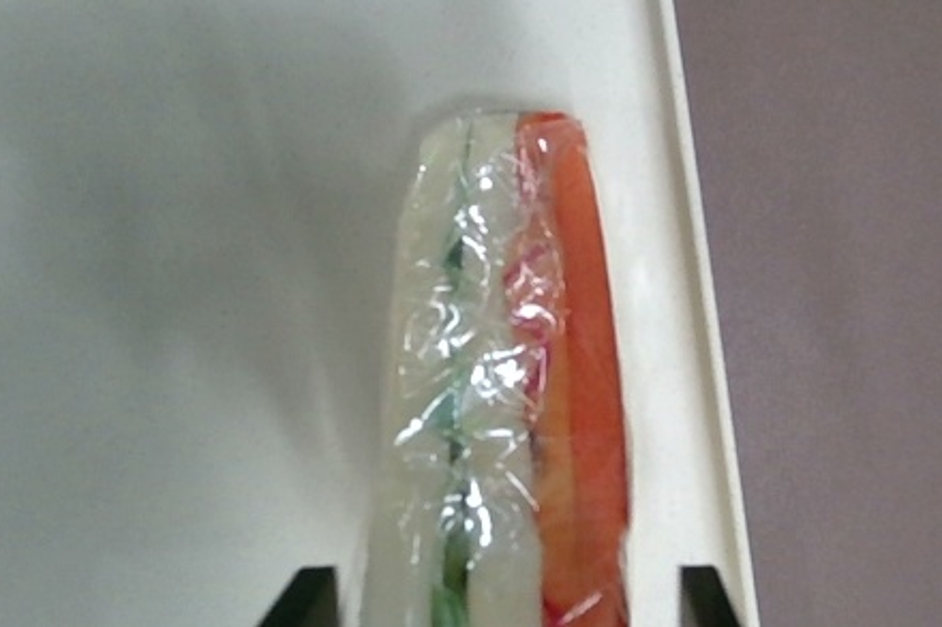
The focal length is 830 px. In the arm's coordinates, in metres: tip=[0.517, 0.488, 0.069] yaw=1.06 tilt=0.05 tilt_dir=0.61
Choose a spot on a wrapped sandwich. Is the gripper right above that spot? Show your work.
Wrapped sandwich: pixel (504, 456)
Where the gripper would land: (514, 592)
Offset right in the picture ≈ -0.001 m
Offset up in the picture ≈ 0.026 m
Picture right, in the arm's axes = (cos(yaw), sin(yaw)) = (cos(1.06), sin(1.06)) = (0.489, 0.872)
Picture up, in the arm's axes = (-sin(yaw), cos(yaw)) = (-0.872, 0.489)
Move = offset right × picture right + offset up × picture up = -0.001 × (0.489, 0.872) + 0.026 × (-0.872, 0.489) = (-0.023, 0.012) m
Target = tip + move = (0.517, 0.488) + (-0.023, 0.012) = (0.494, 0.500) m
Distance to move = √((-0.023)² + 0.012²) = 0.026 m
Lined up (within 0.02 m)? 0.026 ≥ 0.02, so no
